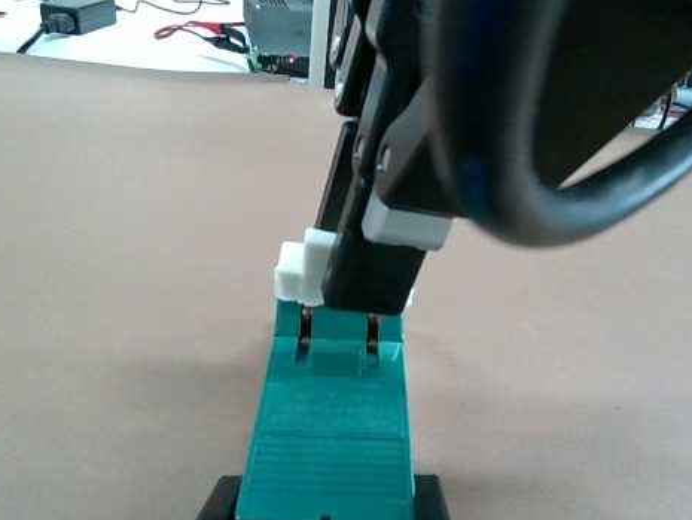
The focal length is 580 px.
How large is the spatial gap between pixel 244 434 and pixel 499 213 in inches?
5.30

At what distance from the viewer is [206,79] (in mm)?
554

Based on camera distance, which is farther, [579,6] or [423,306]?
[423,306]

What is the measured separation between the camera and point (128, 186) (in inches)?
13.37

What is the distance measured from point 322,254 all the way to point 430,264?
5.35 inches

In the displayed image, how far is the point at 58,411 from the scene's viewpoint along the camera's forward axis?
0.619ft

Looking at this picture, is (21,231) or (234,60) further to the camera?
(234,60)

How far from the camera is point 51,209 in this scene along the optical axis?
307 millimetres

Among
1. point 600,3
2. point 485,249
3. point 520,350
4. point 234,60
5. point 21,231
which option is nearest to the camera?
point 600,3

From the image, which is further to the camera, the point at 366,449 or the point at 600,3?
the point at 366,449

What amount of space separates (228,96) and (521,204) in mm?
474

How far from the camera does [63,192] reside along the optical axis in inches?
12.80

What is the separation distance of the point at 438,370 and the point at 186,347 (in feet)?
0.322

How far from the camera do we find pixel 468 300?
271 millimetres

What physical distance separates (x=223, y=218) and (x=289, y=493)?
20.7cm

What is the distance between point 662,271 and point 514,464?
0.188 m

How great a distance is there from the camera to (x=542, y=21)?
0.223ft

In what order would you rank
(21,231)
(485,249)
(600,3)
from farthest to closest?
1. (485,249)
2. (21,231)
3. (600,3)

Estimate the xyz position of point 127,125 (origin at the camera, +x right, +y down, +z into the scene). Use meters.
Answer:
(-0.158, -0.097, 0.428)

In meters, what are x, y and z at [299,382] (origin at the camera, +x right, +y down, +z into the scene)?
(-0.013, 0.036, 0.167)

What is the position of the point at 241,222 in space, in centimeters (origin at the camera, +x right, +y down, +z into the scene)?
(-5.6, -2.0, 31.5)

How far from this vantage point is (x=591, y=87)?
0.307 ft

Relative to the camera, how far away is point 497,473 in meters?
0.183
